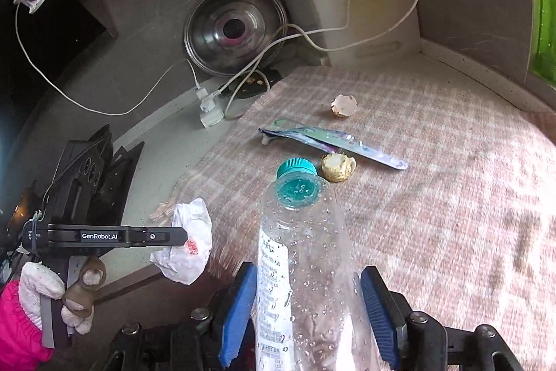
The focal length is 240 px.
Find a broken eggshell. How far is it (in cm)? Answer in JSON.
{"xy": [344, 106], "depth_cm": 38.7}
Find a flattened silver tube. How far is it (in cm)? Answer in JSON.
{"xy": [332, 141], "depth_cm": 34.1}
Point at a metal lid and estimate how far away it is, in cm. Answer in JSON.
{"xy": [235, 28], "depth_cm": 53.1}
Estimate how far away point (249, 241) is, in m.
0.297
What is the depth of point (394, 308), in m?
0.079
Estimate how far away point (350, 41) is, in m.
0.477
